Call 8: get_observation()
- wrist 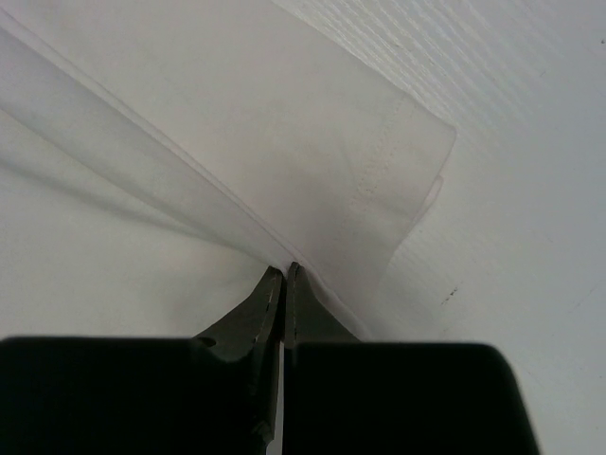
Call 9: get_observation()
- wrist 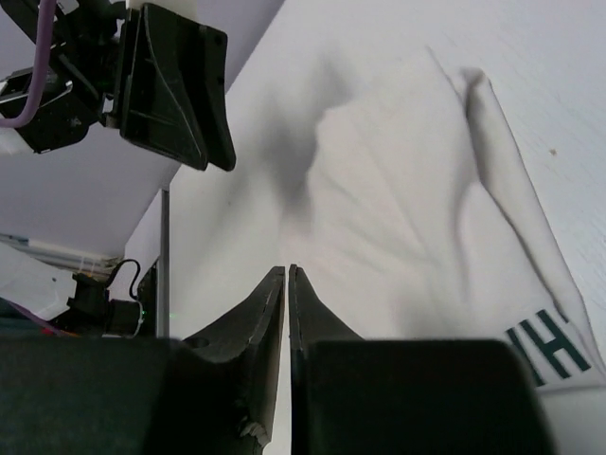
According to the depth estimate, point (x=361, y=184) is twenty-six centimetres from the camera.
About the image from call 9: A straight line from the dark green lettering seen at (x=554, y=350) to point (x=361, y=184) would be fifteen centimetres long.
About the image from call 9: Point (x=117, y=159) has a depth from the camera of seventy-seven centimetres.
